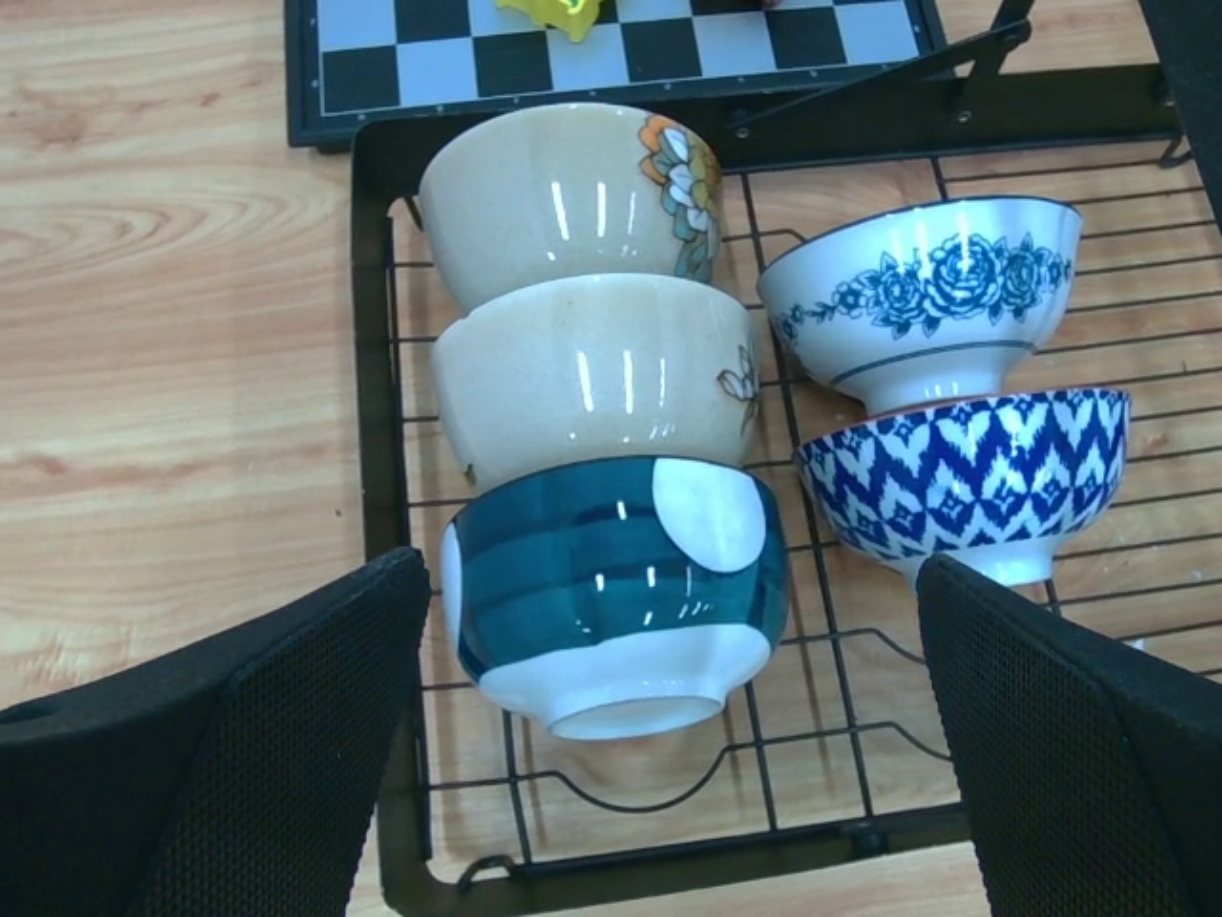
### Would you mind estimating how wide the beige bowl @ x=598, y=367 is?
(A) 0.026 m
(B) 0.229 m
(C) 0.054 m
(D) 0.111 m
C

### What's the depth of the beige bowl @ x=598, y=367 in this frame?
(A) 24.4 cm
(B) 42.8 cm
A

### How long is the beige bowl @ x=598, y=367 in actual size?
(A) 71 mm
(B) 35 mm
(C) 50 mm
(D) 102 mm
D

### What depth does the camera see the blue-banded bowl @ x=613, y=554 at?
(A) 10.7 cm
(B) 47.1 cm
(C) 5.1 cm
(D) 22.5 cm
D

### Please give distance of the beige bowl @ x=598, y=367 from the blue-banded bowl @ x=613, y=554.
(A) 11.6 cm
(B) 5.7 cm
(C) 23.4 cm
B

